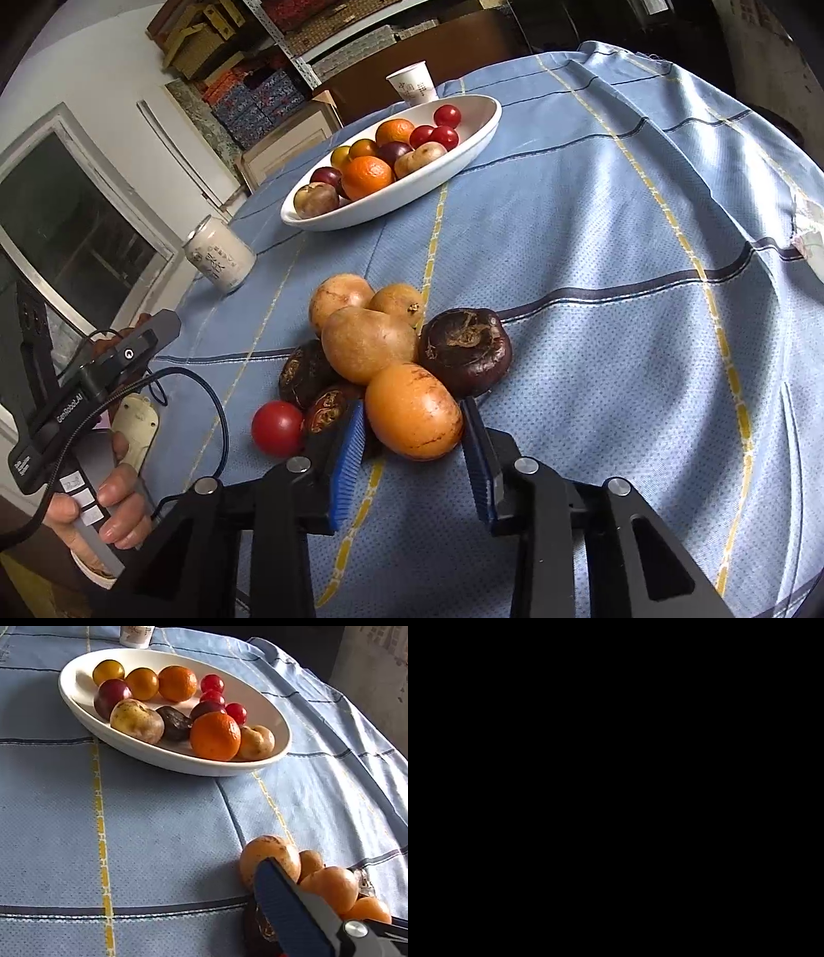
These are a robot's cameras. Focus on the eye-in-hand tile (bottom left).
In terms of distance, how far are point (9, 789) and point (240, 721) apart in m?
0.25

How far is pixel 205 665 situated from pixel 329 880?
34.6 centimetres

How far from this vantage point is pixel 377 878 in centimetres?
27.6

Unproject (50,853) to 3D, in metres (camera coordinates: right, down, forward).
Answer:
(-0.096, 0.041, 0.187)

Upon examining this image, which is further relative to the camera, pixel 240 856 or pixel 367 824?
pixel 367 824

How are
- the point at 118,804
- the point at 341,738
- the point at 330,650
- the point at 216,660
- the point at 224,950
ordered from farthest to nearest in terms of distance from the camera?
the point at 330,650 → the point at 216,660 → the point at 341,738 → the point at 118,804 → the point at 224,950

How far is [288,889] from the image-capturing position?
3.92 inches

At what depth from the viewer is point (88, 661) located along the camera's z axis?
34.8 centimetres

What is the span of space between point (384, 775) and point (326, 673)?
1436 millimetres

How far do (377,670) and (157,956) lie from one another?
1.78m

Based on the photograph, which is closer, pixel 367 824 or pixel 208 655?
pixel 367 824

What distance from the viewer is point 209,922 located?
19.2 cm

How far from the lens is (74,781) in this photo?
24.0 centimetres

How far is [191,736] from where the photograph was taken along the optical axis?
28.4 cm

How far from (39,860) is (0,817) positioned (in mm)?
47

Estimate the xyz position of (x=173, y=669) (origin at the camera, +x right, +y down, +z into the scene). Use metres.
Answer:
(-0.030, -0.140, 0.352)

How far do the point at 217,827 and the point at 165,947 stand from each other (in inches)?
4.30

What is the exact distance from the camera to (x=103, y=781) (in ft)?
0.82

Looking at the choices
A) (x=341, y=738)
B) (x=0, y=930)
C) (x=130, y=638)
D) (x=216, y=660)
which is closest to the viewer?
(x=0, y=930)

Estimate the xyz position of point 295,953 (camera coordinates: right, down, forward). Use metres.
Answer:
(0.030, 0.048, 0.087)

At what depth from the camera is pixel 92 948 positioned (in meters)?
0.15

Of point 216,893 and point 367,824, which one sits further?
point 367,824

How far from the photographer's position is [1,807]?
19.7 centimetres
